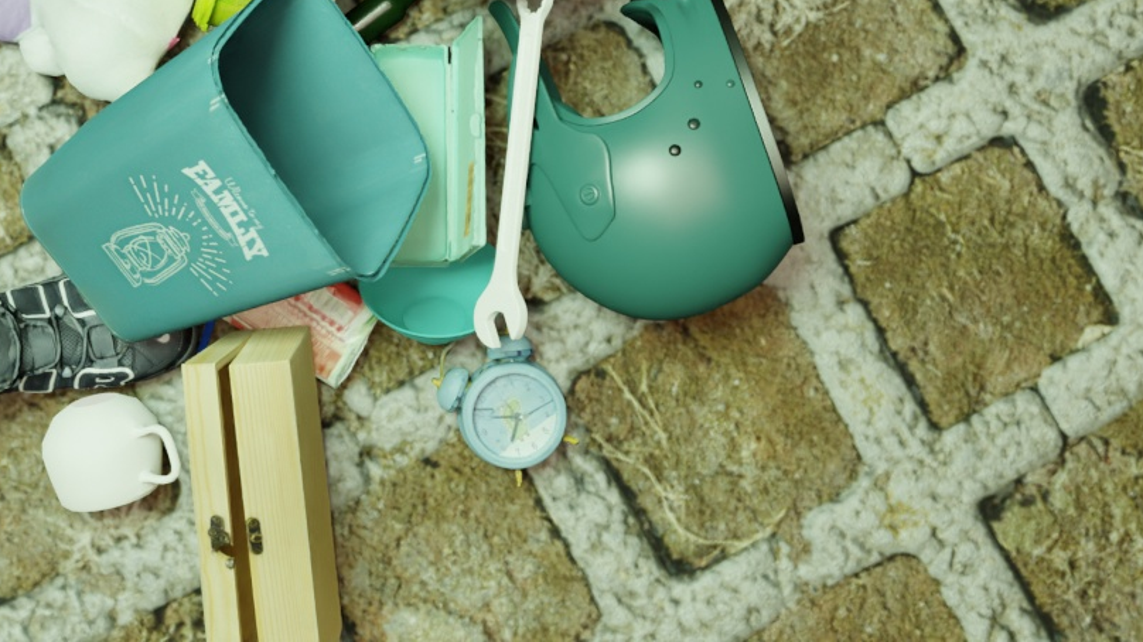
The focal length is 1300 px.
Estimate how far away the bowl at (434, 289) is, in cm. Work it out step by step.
Edges: (358, 288), (494, 258)
Actual size ~ 11.0 cm
Apparent size = sqrt((494 - 358)**2 + (288 - 258)**2) = 139 px
Depth = focal length * actual size / apparent size = 1300 * 11.0 / 139 = 102.9 cm
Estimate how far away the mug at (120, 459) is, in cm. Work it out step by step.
Edges: (46, 471), (169, 430)
Actual size ~ 9.9 cm
Apparent size = sqrt((169 - 46)**2 + (471 - 430)**2) = 130 px
Depth = focal length * actual size / apparent size = 1300 * 9.9 / 130 = 99.0 cm
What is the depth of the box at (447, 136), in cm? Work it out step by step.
Edges: (429, 44), (451, 262)
Actual size ~ 17.1 cm
Apparent size = sqrt((451 - 429)**2 + (262 - 44)**2) = 219 px
Depth = focal length * actual size / apparent size = 1300 * 17.1 / 219 = 101.5 cm
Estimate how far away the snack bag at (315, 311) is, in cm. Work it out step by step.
Edges: (226, 317), (338, 386)
Actual size ~ 10.6 cm
Apparent size = sqrt((338 - 226)**2 + (386 - 317)**2) = 132 px
Depth = focal length * actual size / apparent size = 1300 * 10.6 / 132 = 104.4 cm
